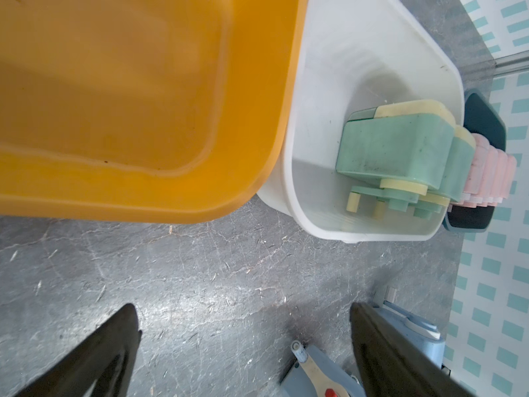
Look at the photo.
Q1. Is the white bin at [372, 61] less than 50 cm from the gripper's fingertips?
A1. Yes.

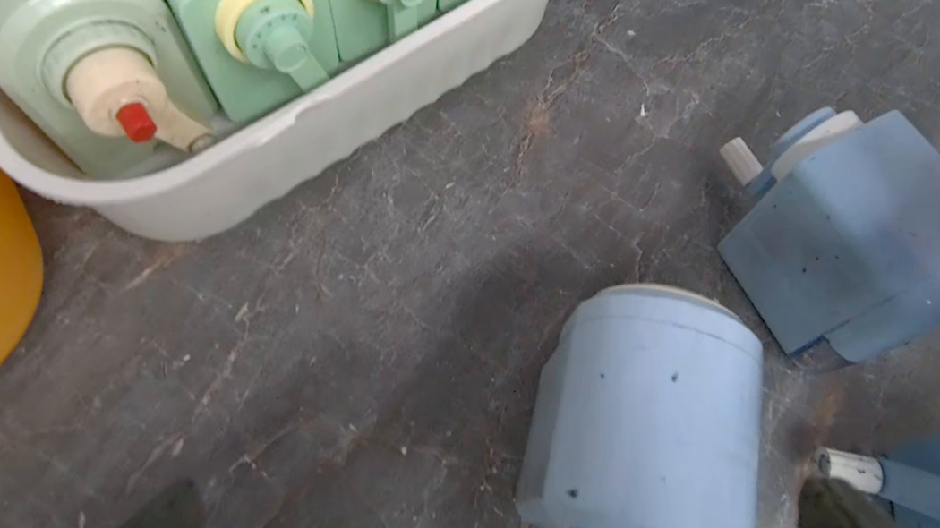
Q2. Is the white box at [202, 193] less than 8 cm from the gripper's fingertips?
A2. No.

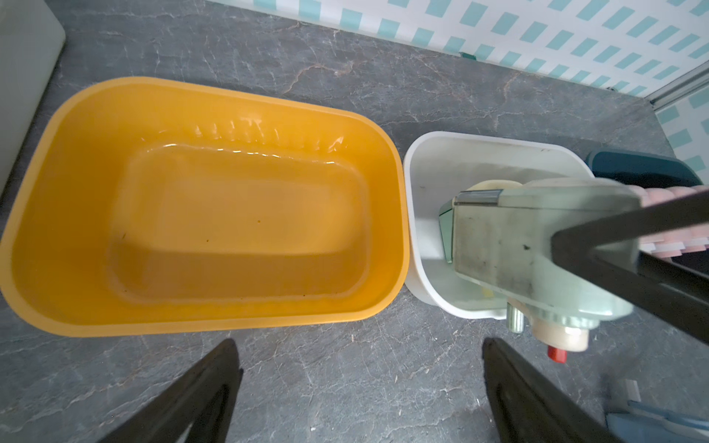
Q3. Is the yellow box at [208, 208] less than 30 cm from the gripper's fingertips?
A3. Yes.

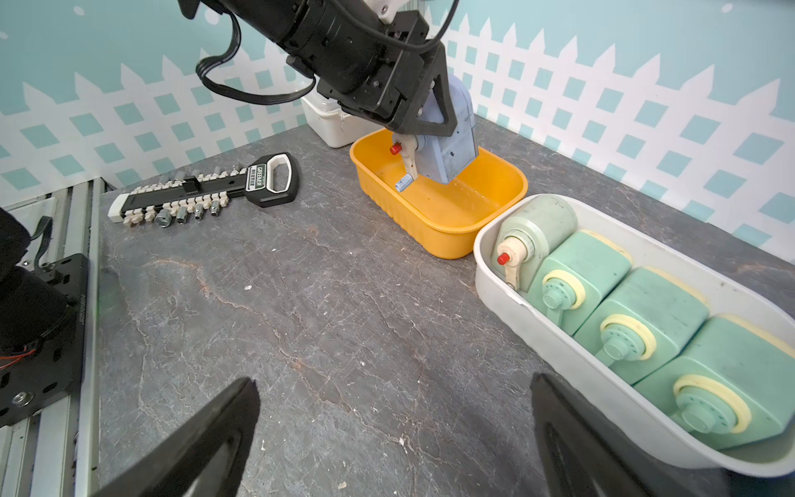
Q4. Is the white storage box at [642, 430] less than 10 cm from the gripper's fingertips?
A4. No.

